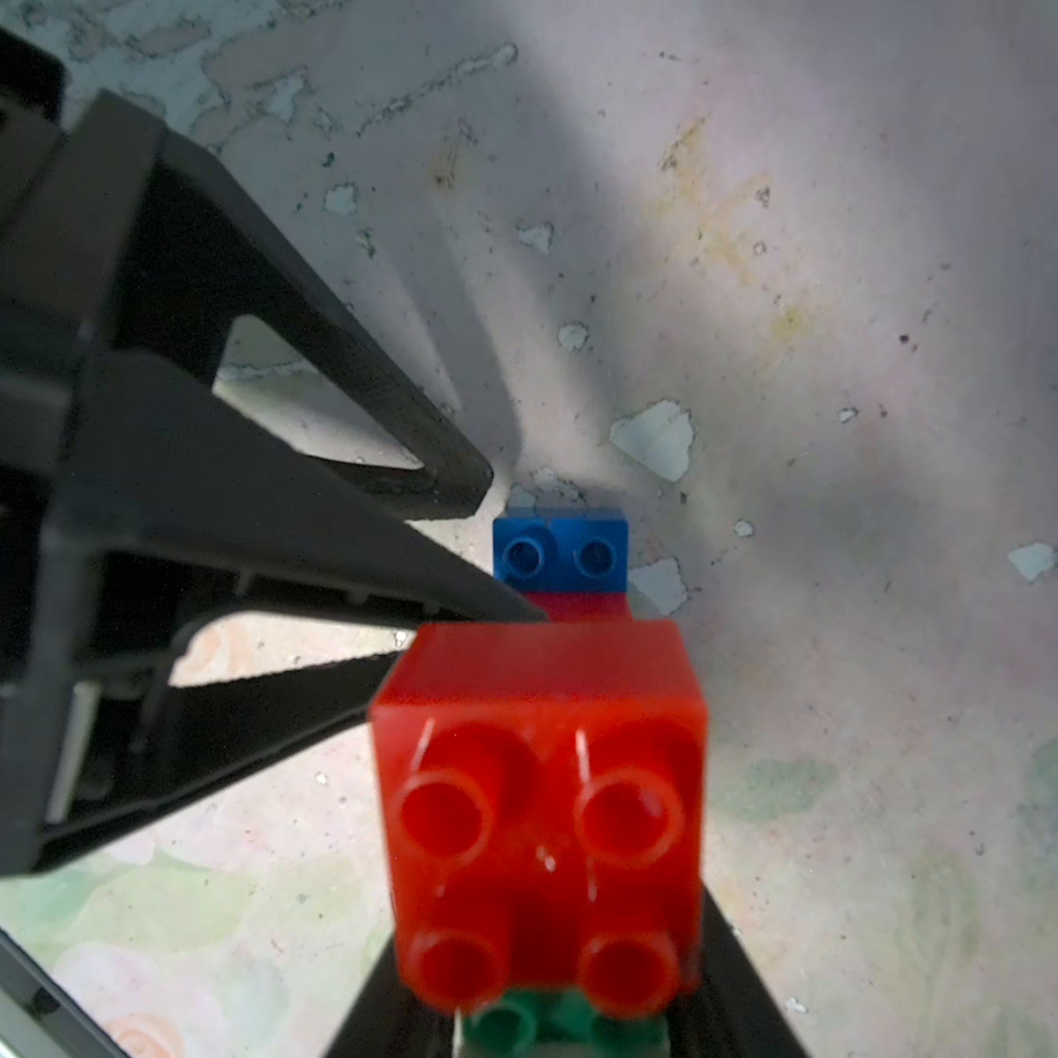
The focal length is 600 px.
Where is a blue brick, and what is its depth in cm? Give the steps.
Position in the image: (563, 548)
Edge pixels: (493, 549), (627, 551)
Size in pixels = √((627 − 493)² + (551 − 549)²) = 134 px
Physical size ≈ 3.1 cm
Depth = focal length × physical size / size in pixels = 600 × 3.1 / 134 = 13.9 cm
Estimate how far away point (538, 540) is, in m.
0.137
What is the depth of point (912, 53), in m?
0.135
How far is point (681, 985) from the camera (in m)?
0.066
